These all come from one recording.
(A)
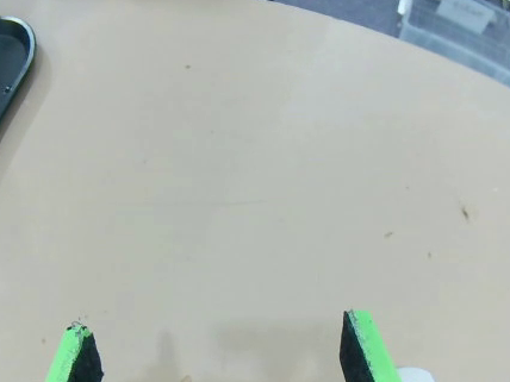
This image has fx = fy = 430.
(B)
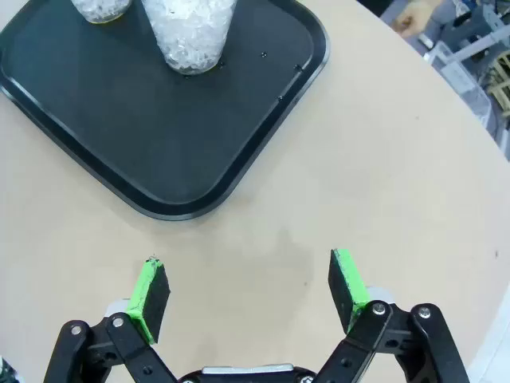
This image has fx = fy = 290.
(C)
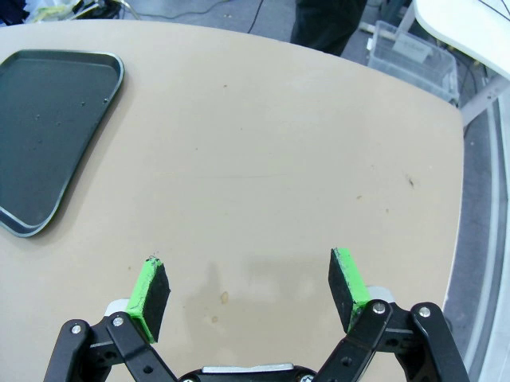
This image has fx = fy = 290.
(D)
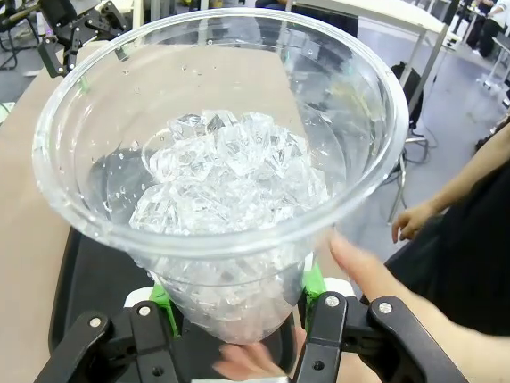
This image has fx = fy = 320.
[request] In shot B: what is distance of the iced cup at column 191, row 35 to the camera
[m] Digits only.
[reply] 0.174
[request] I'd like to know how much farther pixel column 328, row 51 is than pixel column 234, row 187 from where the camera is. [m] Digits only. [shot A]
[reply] 0.051
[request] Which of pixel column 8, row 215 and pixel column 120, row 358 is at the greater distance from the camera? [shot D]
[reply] pixel column 8, row 215
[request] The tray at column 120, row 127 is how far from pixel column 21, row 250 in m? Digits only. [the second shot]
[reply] 0.159
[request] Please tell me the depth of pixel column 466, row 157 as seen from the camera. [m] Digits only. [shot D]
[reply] 2.116
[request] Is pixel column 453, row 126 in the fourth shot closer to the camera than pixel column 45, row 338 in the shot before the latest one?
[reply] no
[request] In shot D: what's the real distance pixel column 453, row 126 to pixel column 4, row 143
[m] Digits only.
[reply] 2.960
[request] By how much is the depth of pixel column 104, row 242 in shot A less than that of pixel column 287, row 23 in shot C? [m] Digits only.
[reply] 1.191
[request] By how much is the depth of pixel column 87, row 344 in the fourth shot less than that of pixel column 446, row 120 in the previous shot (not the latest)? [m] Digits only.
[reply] 0.242
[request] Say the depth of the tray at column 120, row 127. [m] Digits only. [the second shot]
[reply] 0.235
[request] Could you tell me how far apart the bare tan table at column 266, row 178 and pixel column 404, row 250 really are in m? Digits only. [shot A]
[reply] 0.110
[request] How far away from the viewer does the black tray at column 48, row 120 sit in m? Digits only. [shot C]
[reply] 0.314
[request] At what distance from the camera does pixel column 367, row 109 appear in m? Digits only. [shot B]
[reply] 0.285
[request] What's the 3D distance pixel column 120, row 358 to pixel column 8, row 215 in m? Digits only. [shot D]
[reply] 0.413
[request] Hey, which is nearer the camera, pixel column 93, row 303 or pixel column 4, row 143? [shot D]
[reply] pixel column 93, row 303
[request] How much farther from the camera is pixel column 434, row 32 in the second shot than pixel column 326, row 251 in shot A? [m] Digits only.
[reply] 1.157
